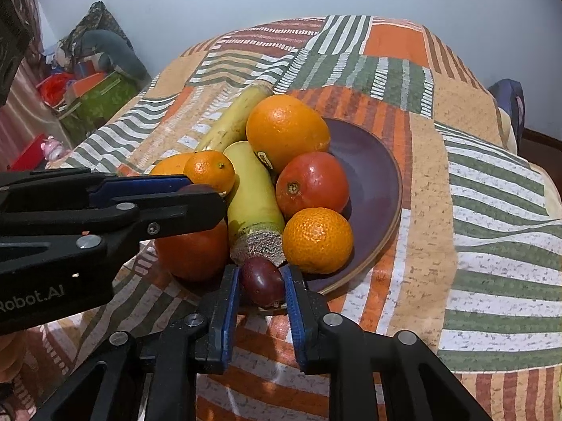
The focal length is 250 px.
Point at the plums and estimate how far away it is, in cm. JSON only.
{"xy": [262, 281], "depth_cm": 11.4}
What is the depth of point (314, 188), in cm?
13.5
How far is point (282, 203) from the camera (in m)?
0.15
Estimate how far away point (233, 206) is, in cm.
15.5
